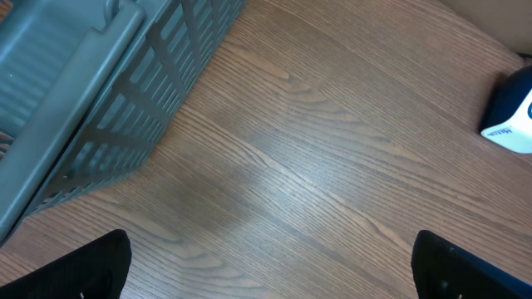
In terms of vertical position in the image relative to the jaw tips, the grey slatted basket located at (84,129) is further up.
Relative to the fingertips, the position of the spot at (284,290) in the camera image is lower.
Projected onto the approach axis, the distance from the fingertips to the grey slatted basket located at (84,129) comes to 68 millimeters.
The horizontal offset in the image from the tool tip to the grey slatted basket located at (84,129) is 101 millimeters to the left.
